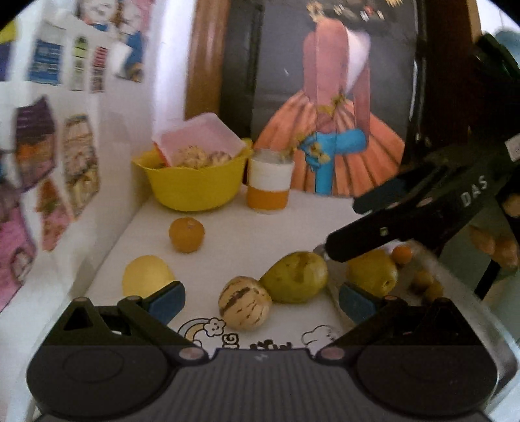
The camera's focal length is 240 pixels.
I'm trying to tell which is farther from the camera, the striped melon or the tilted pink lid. the tilted pink lid
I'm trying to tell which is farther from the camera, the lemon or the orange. the orange
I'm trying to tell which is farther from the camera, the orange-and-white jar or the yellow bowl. the orange-and-white jar
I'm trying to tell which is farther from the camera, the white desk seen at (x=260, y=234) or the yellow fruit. the white desk
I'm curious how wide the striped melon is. about 46mm
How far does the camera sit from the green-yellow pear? about 221mm
